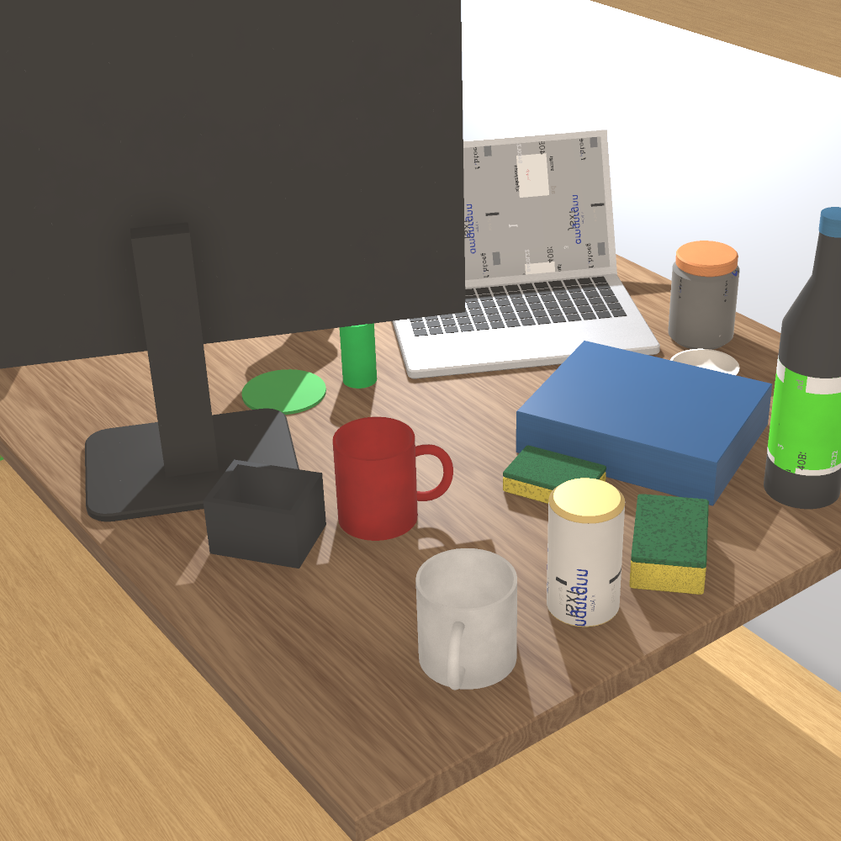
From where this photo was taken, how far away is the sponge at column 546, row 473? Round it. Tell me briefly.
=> In camera coordinates, the sponge at column 546, row 473 has a depth of 1.5 m.
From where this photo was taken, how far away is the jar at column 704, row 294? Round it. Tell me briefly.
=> In camera coordinates, the jar at column 704, row 294 has a depth of 1.7 m.
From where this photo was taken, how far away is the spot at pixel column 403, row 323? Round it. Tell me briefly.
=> In camera coordinates, the spot at pixel column 403, row 323 has a depth of 1.8 m.
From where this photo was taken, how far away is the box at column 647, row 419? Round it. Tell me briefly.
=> In camera coordinates, the box at column 647, row 419 has a depth of 1.5 m.
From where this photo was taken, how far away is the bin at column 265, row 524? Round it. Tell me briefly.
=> In camera coordinates, the bin at column 265, row 524 has a depth of 1.4 m.
